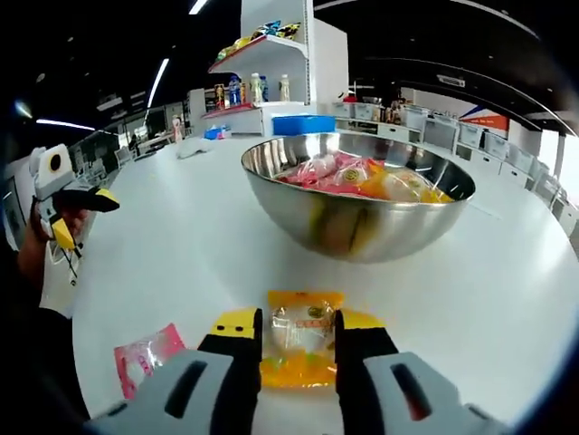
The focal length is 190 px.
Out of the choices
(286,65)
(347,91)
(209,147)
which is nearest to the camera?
(209,147)

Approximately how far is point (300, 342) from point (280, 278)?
6.8 centimetres

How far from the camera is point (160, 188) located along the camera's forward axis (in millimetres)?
363

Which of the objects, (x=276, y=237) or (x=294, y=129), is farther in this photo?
(x=294, y=129)

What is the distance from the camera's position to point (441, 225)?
0.265 ft

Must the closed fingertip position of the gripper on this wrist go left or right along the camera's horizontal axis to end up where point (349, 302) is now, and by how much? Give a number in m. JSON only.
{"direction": "right", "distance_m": 0.028}

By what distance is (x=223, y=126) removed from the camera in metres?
0.97

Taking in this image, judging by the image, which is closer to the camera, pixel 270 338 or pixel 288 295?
pixel 270 338

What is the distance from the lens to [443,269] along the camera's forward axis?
143 mm

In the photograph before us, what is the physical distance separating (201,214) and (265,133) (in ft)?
2.31

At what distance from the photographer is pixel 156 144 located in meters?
4.35

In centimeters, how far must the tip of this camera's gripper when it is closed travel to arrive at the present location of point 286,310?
2.7

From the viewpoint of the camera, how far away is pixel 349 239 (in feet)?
0.31

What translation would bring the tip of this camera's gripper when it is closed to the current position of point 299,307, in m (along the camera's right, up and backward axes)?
(-0.010, 0.000, 0.017)

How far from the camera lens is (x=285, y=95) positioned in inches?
36.38

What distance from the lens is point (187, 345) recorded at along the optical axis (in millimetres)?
96

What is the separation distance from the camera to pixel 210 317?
0.12m

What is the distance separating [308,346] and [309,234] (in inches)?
2.55

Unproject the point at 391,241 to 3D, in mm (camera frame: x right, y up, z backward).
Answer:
(48, -12, -89)

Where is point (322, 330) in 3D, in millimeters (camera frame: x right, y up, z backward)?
(14, -65, -96)

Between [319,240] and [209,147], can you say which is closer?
[319,240]

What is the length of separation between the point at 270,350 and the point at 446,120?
7.668 ft

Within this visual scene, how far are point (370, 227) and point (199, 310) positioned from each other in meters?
0.14

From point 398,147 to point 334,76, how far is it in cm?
314.7

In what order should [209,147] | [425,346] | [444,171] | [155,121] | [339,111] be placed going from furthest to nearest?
[155,121] > [339,111] > [209,147] > [444,171] > [425,346]

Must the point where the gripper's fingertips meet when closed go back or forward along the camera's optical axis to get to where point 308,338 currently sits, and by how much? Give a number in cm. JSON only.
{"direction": "back", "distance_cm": 3.5}

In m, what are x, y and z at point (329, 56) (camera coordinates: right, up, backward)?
(0.504, 2.552, -2.183)
